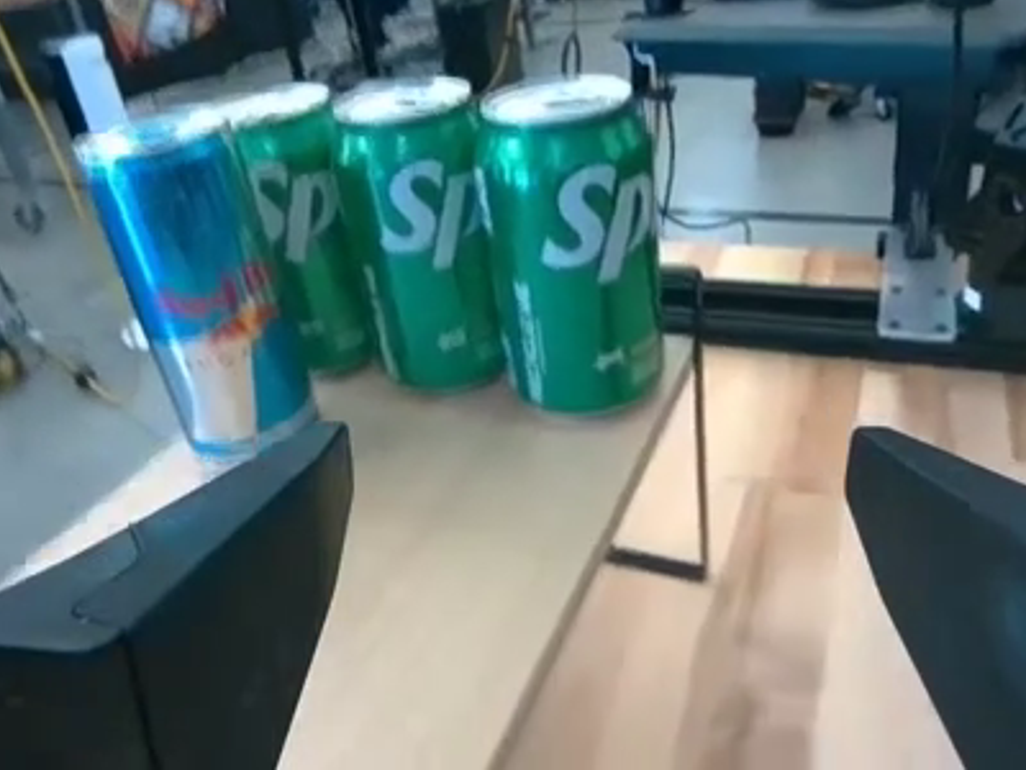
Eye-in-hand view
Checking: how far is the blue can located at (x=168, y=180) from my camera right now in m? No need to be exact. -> 0.27 meters
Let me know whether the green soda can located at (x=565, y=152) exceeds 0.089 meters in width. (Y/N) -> N
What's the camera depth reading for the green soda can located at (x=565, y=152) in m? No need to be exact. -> 0.28 meters
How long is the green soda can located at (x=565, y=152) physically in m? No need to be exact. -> 0.13 meters
